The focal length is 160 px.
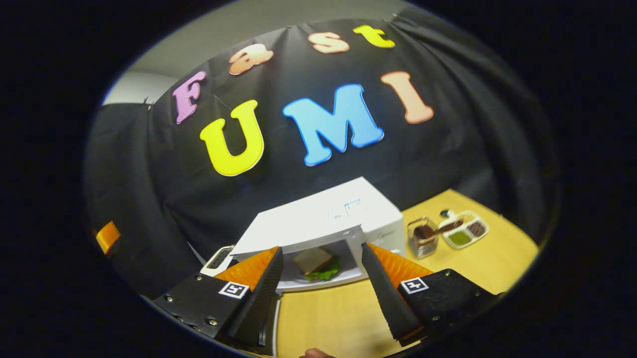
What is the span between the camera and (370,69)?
51.6 cm

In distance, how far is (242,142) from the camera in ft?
1.87

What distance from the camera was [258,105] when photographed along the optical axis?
1.786 feet

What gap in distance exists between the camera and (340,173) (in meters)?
0.61

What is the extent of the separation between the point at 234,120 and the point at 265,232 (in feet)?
1.69

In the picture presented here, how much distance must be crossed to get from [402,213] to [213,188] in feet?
2.74

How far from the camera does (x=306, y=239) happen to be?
0.980ft

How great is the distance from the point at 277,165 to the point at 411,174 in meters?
0.56

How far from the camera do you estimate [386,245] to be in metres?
0.27

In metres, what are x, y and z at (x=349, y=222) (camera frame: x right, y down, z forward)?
(0.061, 0.092, 0.309)

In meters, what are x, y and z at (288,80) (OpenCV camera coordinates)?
(-0.129, -0.480, 0.524)

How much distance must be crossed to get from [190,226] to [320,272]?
635 millimetres

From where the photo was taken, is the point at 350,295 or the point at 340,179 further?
the point at 340,179

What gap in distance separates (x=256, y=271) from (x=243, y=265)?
1.5cm

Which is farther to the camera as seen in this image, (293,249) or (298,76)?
(298,76)

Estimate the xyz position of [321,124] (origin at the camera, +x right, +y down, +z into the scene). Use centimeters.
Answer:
(0.9, -25.0, 57.4)

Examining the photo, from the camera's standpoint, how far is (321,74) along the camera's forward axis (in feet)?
1.72

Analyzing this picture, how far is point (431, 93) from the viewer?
1.699 ft

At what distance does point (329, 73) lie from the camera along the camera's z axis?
522 millimetres

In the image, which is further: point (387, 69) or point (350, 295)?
point (387, 69)

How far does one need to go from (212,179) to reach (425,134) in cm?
97.1
